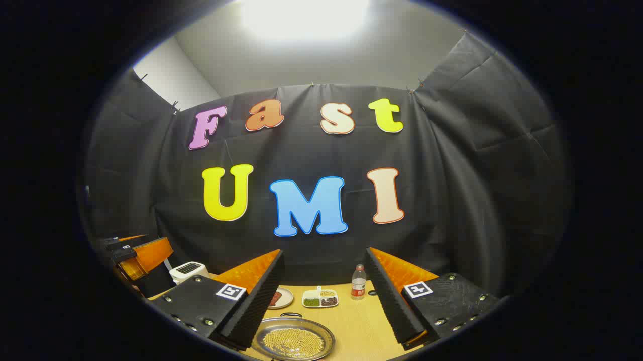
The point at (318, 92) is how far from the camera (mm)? approx. 750 mm
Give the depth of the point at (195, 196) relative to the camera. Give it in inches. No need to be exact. approx. 27 in
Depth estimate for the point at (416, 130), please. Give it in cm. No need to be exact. approx. 72 cm
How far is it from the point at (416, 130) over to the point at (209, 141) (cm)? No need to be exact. approx. 116 cm
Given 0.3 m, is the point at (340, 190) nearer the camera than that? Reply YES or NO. NO
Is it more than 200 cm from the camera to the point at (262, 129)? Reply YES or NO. NO
